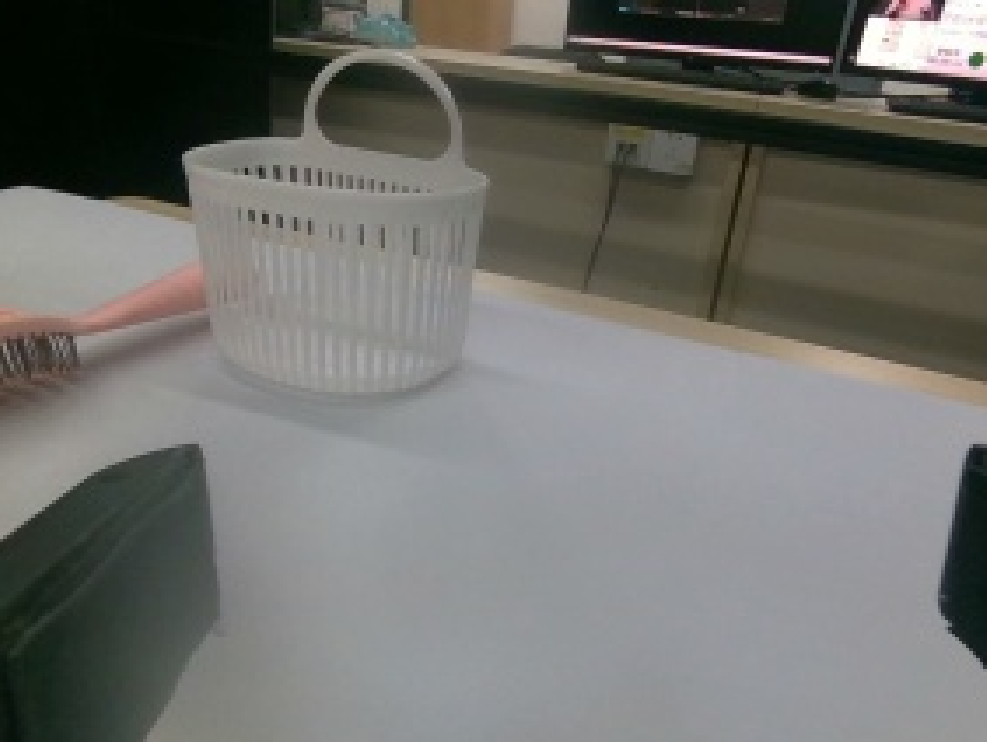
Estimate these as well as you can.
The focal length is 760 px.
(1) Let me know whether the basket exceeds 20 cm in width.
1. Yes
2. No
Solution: 2. No
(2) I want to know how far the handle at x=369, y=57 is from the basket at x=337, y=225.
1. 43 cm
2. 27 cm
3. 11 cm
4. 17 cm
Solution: 3. 11 cm
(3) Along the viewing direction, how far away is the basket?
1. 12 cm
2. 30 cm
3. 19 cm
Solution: 2. 30 cm
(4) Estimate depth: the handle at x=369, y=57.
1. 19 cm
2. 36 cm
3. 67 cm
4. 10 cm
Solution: 2. 36 cm
